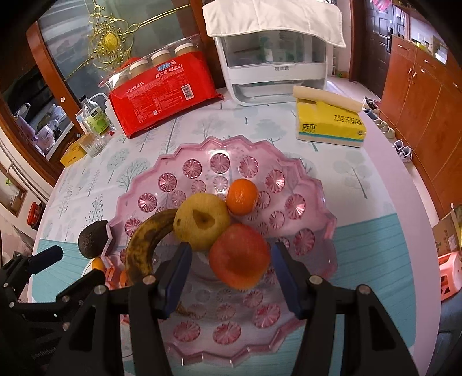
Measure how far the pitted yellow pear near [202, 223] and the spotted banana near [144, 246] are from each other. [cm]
Just about 7.9 centimeters.
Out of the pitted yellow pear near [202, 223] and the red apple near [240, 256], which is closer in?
The nearer one is the red apple.
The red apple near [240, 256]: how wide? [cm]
The red apple near [240, 256]: about 5.9 centimeters.
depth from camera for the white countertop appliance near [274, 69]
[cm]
Looks like 29.4 centimeters.
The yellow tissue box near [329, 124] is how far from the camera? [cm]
That's 25.3 centimeters.
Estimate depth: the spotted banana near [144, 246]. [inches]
Estimated at 7.5 inches.
